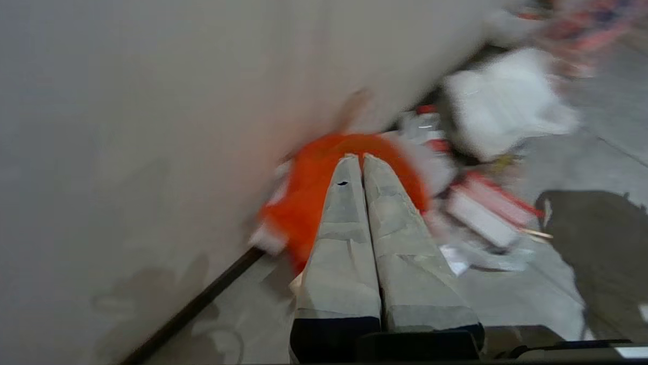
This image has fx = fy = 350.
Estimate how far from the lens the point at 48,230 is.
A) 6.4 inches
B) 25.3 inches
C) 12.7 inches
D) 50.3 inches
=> C
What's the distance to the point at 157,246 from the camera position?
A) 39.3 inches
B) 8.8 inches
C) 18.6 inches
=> C
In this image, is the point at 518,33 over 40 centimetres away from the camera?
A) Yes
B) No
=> A
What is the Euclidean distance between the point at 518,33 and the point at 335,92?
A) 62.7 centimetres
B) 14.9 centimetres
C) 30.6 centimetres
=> A
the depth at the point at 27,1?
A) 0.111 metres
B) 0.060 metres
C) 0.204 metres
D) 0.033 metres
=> C
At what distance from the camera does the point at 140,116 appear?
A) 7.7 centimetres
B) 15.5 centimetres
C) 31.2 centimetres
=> C
